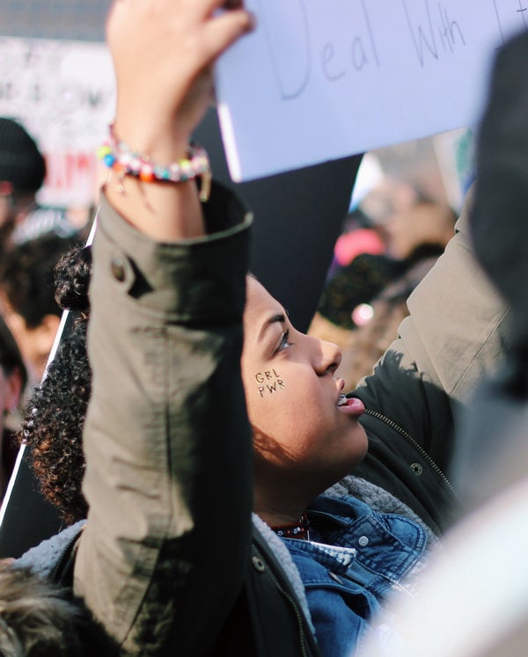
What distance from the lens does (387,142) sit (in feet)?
3.82

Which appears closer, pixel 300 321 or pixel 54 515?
pixel 54 515

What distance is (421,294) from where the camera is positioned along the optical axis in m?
2.00

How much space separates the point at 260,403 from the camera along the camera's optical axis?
160cm

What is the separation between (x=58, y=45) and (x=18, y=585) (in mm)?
3682

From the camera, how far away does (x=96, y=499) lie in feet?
3.41

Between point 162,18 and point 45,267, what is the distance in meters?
2.58

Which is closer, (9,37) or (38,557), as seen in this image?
(38,557)

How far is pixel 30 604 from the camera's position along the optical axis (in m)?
1.10

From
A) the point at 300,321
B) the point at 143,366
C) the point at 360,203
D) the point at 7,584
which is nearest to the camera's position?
the point at 143,366

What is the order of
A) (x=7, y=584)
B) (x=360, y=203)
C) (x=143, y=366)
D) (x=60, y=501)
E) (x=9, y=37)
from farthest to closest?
(x=360, y=203) > (x=9, y=37) > (x=60, y=501) > (x=7, y=584) > (x=143, y=366)

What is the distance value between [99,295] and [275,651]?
54 cm

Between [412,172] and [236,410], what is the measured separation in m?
4.60

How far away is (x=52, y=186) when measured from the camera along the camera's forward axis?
4.46 meters

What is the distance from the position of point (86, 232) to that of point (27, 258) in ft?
0.96

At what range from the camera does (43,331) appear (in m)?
3.18

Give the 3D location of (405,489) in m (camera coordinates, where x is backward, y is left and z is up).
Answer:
(-1.87, -0.28, -0.32)

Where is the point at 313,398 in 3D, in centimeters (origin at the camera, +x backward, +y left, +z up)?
(-161, -8, -12)

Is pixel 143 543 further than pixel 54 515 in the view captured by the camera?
No

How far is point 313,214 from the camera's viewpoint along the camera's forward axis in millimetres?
2270

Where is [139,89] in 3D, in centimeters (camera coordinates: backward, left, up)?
(-87, 12, 22)

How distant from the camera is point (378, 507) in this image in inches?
70.7

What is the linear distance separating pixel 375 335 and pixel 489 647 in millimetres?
3024
